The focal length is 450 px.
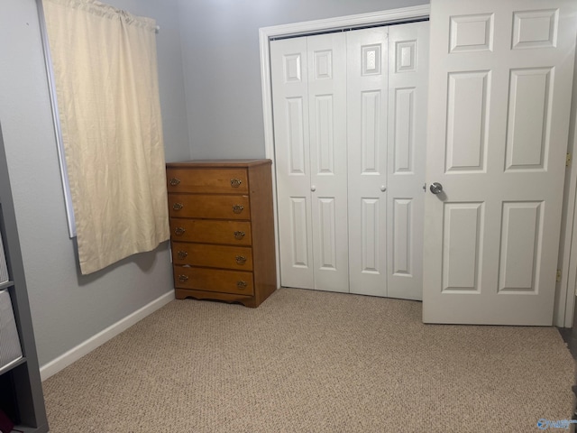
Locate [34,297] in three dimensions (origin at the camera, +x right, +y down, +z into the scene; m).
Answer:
(-1.34, 0.42, 2.37)

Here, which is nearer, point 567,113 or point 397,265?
point 567,113

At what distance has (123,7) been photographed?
289 cm

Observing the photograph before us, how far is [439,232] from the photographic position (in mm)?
2770

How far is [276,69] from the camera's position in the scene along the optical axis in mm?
3373

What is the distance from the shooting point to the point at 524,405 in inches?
80.7

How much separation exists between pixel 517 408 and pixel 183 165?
249 centimetres

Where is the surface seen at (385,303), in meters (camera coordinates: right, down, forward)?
(0.71, 0.64, 3.30)

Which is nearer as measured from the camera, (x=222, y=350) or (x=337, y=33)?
(x=222, y=350)

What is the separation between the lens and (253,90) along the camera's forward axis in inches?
135

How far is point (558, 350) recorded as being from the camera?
98.8 inches

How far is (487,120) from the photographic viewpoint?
2.61 m

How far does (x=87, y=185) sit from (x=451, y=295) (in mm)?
2291

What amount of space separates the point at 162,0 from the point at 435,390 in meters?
3.11

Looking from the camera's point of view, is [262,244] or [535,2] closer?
[535,2]

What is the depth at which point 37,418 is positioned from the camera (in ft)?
6.40

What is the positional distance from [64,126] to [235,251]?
1.38 meters

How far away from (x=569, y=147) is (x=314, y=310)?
190 centimetres

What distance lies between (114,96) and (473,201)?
2.26 meters

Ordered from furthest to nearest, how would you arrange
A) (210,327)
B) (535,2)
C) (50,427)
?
(210,327), (535,2), (50,427)

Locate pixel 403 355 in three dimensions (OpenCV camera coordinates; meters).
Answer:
(0.65, 0.78, 2.54)

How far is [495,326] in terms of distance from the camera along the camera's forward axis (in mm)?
2830

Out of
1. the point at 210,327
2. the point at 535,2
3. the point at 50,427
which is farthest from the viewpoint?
the point at 210,327
